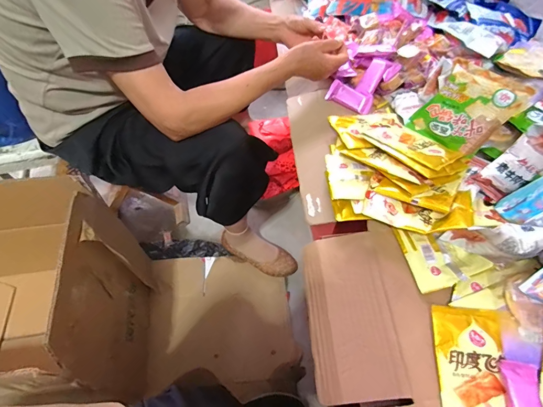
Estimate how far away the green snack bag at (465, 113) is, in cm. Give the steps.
Edge pixels: (405, 124), (541, 90)
Real span ~ 22.9 cm
Span in pixels = sqrt((541 - 405)**2 + (124 - 90)**2) = 140 px
Focal length ~ 310 px
Depth = focal length * real span / span in pixels = 310 * 22.9 / 140 = 50.7 cm
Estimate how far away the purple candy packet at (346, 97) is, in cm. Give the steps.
Edge pixels: (328, 88), (371, 106)
Real span ~ 9.5 cm
Span in pixels = sqrt((371 - 328)**2 + (106 - 88)**2) = 47 px
Depth = focal length * real span / span in pixels = 310 * 9.5 / 47 = 62.7 cm
